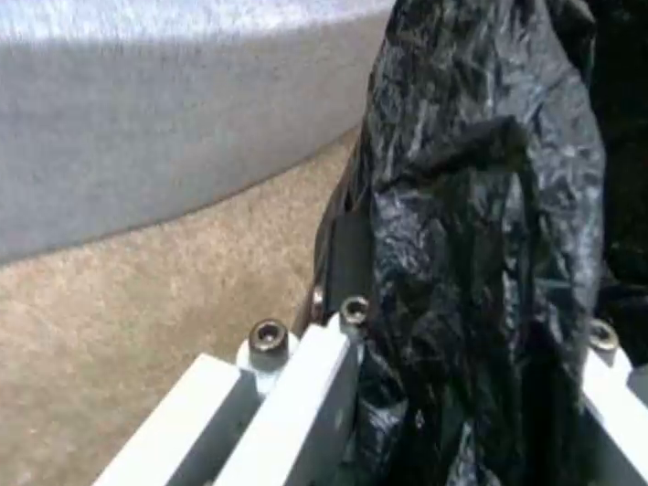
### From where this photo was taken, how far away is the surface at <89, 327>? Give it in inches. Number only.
14.9

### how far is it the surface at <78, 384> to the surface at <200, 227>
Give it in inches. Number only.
5.8

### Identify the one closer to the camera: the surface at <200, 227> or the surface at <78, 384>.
surface at <78, 384>

